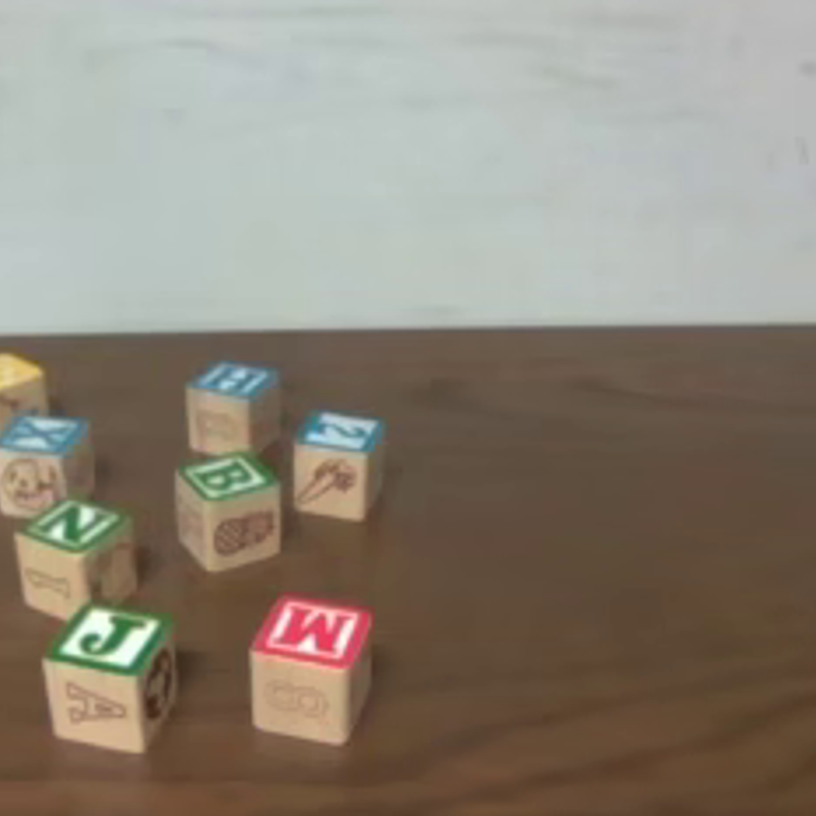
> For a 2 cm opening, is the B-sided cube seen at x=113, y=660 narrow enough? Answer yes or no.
no
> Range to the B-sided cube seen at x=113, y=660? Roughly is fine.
~0.33 m
